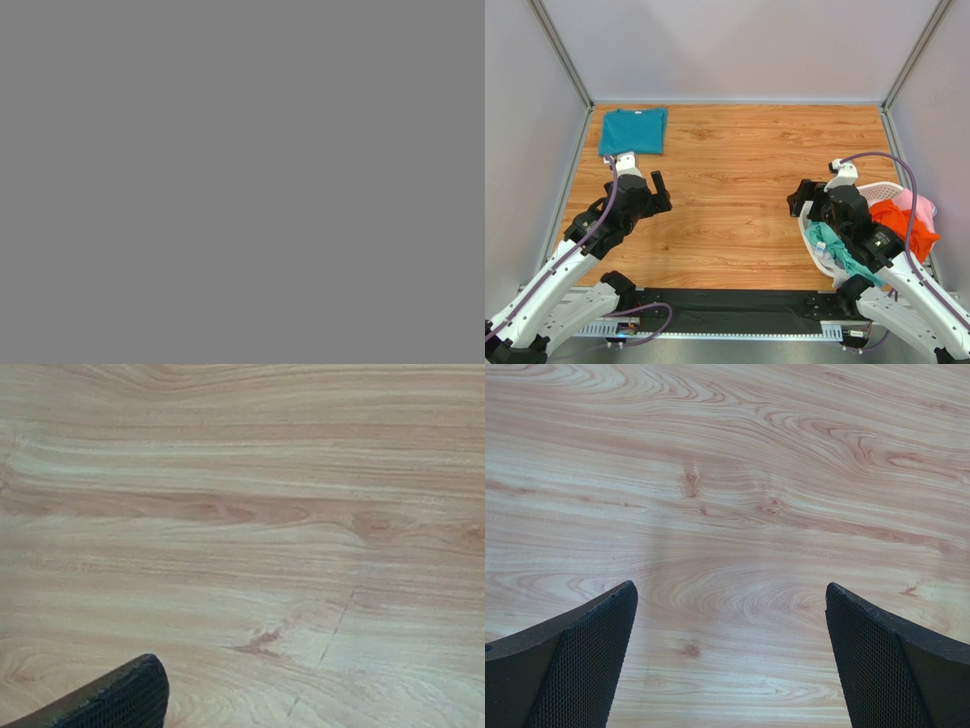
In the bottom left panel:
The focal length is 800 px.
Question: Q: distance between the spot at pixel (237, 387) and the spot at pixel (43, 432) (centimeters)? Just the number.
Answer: 11.9

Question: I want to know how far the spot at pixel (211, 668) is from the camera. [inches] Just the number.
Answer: 14.9

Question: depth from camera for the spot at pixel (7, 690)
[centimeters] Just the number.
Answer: 43.7

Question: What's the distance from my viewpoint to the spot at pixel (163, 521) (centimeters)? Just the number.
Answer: 41.1

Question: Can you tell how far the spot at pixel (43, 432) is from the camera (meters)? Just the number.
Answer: 0.464

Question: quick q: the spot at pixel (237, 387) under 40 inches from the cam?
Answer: yes

